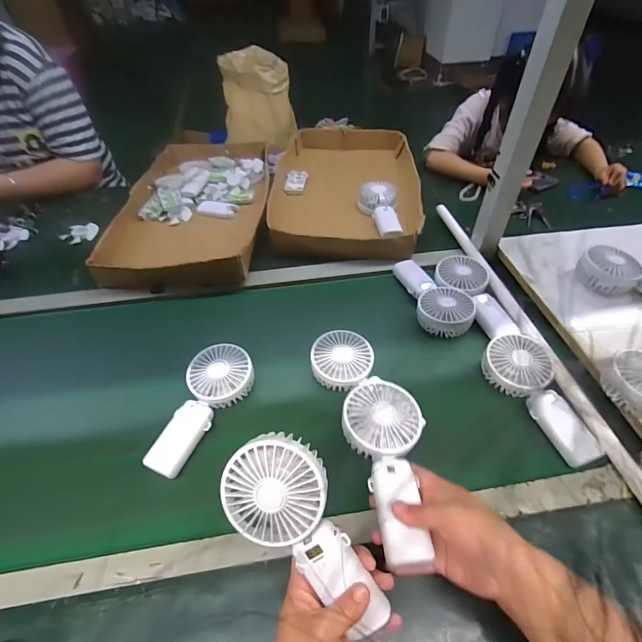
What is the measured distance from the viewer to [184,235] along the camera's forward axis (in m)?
0.774

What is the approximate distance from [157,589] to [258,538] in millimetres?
161

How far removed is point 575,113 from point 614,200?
3.338 feet

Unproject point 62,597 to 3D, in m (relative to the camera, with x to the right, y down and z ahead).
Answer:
(-0.254, 0.272, 0.365)

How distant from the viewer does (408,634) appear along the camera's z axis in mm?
350

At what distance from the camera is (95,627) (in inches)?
13.90

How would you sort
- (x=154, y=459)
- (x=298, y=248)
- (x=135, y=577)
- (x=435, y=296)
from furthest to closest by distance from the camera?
(x=298, y=248) → (x=435, y=296) → (x=154, y=459) → (x=135, y=577)

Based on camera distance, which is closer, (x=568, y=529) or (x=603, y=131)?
(x=568, y=529)

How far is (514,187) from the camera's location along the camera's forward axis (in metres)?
0.607

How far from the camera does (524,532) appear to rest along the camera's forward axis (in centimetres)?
40.5

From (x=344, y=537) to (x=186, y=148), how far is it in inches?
40.26

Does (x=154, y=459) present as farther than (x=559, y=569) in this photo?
Yes

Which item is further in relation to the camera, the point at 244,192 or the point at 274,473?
the point at 244,192

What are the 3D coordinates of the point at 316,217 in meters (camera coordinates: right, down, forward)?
(-0.010, -0.219, 0.782)

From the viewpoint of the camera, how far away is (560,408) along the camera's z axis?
477mm

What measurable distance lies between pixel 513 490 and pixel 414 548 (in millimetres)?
160

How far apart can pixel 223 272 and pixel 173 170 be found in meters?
0.472

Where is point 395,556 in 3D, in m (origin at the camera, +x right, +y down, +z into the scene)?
(0.068, 0.215, 0.339)

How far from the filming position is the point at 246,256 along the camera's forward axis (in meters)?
0.656

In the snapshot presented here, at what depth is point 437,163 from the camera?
3.041 ft

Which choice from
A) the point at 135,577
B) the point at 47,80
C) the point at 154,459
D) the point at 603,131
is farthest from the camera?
the point at 603,131

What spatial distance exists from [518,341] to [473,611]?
1.074 ft

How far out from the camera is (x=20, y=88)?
818 millimetres
